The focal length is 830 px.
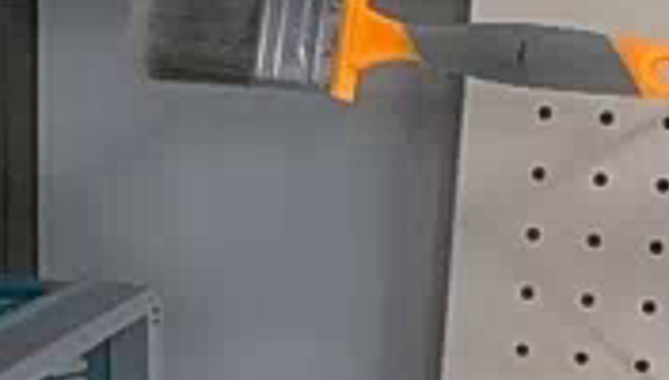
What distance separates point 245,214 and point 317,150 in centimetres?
5.7

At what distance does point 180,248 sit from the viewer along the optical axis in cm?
48.6

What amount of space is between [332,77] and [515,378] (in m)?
0.182

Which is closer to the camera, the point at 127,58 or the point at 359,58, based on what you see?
the point at 359,58

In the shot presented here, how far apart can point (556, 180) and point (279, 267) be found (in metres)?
0.167

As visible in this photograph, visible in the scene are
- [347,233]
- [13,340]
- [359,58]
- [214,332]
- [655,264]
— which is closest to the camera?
[13,340]

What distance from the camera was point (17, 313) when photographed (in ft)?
1.003

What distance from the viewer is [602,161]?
14.77 inches

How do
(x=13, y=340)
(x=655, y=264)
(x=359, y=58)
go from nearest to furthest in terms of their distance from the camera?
(x=13, y=340)
(x=359, y=58)
(x=655, y=264)

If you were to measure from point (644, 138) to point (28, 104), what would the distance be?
346 millimetres

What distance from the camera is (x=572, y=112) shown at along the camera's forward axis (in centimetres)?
37.8

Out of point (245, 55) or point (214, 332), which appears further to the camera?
point (214, 332)

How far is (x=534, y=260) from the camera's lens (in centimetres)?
39.0

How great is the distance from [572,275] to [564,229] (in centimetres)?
2.2

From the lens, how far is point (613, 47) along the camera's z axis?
0.950ft

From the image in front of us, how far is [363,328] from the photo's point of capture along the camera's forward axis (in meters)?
0.456

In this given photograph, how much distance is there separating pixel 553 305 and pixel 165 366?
9.31 inches

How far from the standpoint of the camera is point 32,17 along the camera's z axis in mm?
497

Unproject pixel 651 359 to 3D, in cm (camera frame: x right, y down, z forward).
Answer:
(15.1, 8.1, 37.6)

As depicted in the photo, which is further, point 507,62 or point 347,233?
point 347,233

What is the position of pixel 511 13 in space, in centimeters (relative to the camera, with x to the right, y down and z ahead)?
(8.4, -8.3, 38.3)

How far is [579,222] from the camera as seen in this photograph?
381 millimetres

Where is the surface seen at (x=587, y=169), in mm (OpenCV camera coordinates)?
(119, -10, 378)
